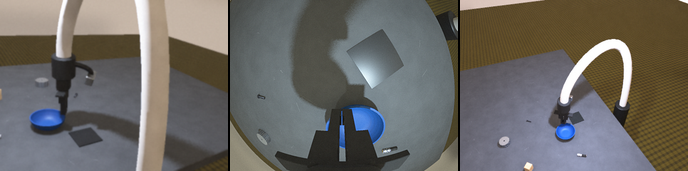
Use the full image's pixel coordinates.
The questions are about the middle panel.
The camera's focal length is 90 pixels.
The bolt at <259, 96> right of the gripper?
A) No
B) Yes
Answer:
A) No
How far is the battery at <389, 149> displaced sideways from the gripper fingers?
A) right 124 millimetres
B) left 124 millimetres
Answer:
A) right 124 millimetres
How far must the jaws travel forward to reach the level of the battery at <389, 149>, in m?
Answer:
0.019 metres
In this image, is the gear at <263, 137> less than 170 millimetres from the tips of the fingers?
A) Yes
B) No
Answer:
B) No
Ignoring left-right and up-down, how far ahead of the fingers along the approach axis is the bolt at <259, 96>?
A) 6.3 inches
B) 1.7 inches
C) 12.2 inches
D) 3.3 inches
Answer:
B) 1.7 inches
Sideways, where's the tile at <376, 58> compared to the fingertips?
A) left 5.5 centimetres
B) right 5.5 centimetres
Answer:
B) right 5.5 centimetres
